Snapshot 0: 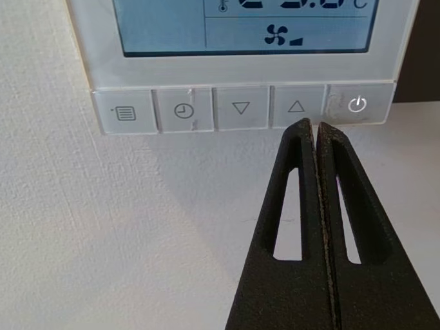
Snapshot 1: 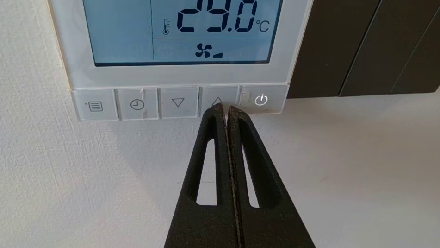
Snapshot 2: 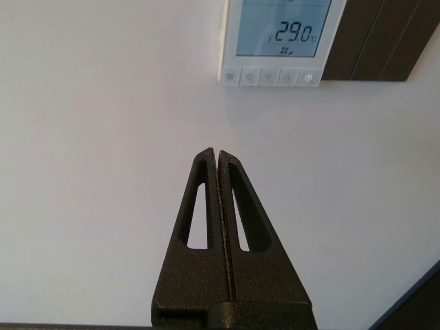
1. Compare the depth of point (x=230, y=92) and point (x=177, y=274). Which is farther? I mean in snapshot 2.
point (x=230, y=92)
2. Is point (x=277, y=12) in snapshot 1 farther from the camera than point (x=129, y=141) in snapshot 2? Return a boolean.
false
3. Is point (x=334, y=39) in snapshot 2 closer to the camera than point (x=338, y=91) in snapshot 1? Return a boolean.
false
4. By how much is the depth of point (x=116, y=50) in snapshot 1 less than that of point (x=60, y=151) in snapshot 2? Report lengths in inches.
7.2 inches
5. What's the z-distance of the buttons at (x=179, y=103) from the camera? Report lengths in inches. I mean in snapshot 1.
4.6 inches
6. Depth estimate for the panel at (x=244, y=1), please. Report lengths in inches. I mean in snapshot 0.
3.8 inches
